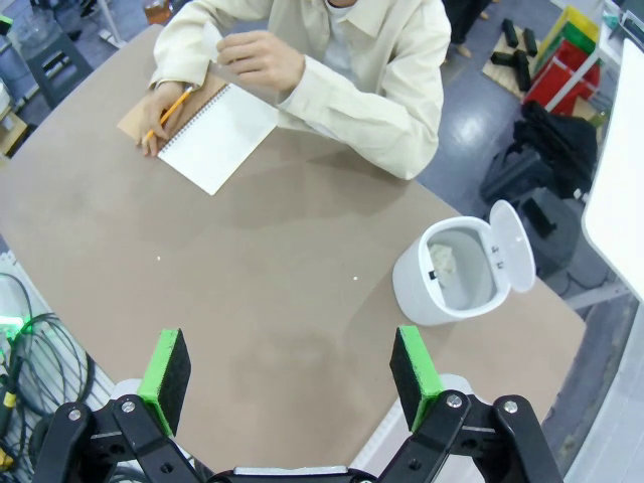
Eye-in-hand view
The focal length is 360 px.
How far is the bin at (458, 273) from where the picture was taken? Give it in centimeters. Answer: 56.8 cm
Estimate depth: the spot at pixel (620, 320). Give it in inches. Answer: 60.6 in
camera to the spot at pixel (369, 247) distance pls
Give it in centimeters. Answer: 59.7 cm
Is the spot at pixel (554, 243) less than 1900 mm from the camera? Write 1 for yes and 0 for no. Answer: 1
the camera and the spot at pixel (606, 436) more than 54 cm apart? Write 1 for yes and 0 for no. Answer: 1
